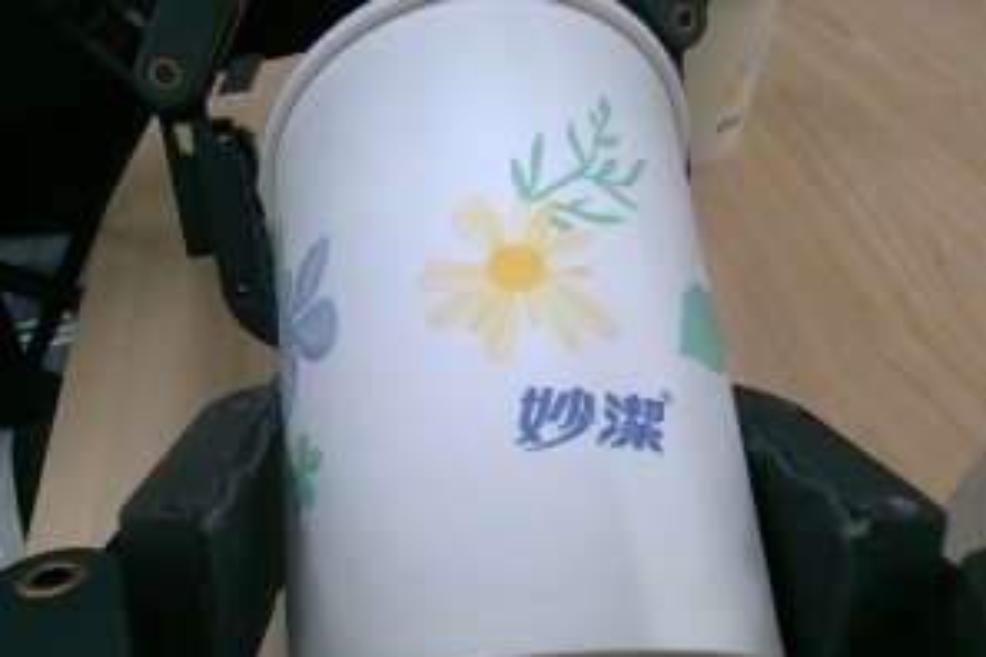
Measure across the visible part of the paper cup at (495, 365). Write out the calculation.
Real size ≈ 5.1 cm
Edge pixels: (284, 378), (721, 353)
Size in the image = √((721 − 284)² + (378 − 353)²) = 438 px
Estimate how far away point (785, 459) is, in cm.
7.8
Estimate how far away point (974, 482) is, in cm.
13.5
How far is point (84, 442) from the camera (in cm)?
27.8
